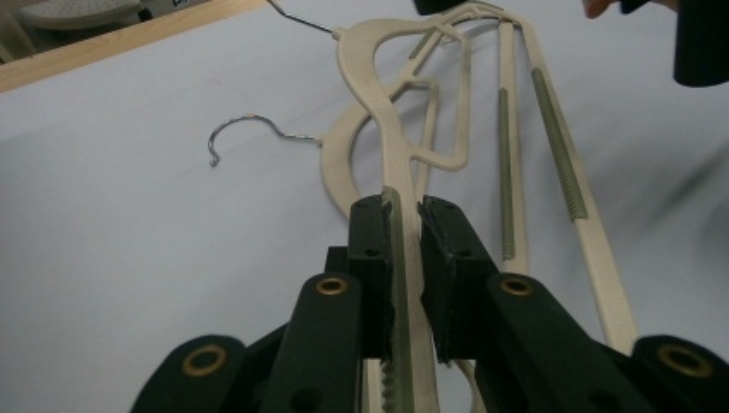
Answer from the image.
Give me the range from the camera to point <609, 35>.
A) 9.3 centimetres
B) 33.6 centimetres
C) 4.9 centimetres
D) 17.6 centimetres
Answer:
B)
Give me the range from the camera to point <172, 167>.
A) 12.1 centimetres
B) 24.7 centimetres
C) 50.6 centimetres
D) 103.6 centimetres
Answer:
B)
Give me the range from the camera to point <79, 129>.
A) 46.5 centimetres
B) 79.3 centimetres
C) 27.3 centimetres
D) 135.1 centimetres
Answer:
C)
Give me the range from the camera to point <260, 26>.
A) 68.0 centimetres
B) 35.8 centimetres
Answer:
B)
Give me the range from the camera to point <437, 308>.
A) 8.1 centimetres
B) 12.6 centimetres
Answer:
A)
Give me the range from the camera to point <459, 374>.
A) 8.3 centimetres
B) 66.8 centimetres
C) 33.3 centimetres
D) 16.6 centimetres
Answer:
D)
